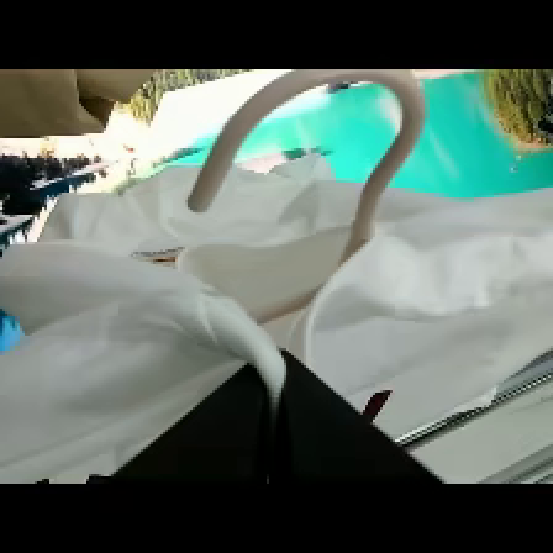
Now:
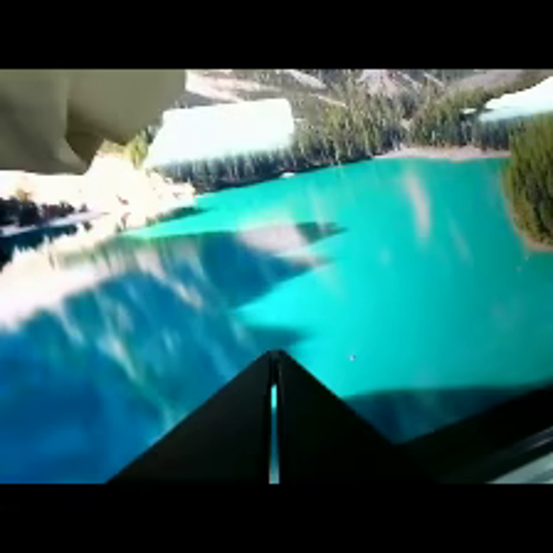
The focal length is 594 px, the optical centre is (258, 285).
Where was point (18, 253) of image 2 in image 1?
[50, 200]
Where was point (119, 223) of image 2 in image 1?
[129, 168]
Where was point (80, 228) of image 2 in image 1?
[97, 176]
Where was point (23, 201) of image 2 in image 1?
[47, 157]
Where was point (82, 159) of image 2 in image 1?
[86, 115]
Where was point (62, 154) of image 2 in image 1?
[68, 112]
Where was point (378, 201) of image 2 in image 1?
[359, 122]
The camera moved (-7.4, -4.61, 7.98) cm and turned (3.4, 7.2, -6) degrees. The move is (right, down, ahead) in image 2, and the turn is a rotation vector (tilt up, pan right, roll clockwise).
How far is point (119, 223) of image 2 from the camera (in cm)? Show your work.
Same point in image 1: (129, 168)
Lens distortion: small
Corrected for the turn = (129, 168) rotated by (-3.4, -7.2, 6) degrees = (62, 184)
Disparity in x = 62 - 119 = -57 px
Pixels from centre = 62 - 258 = -196 px
Depth = (focal length * move right - pixels from centre * move ahead) / disparity = (594 * (-7.4) - (-196) * 7.98) / (-57) = (-4395.6 - (-1564.08)) / (-57) = -2831.52 / (-57) = 49.7 cm
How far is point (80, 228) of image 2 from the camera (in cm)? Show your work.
Same point in image 1: (97, 176)
Lens distortion: small
Corrected for the turn = (97, 176) rotated by (-3.4, -7.2, 6) degrees = (27, 188)
Disparity in x = 27 - 80 = -53 px
Pixels from centre = 27 - 258 = -231 px
Depth = (focal length * move right - pixels from centre * move ahead) / disparity = (594 * (-7.4) - (-231) * 7.98) / (-53) = (-4395.6 - (-1843.38)) / (-53) = -2552.22 / (-53) = 48.2 cm
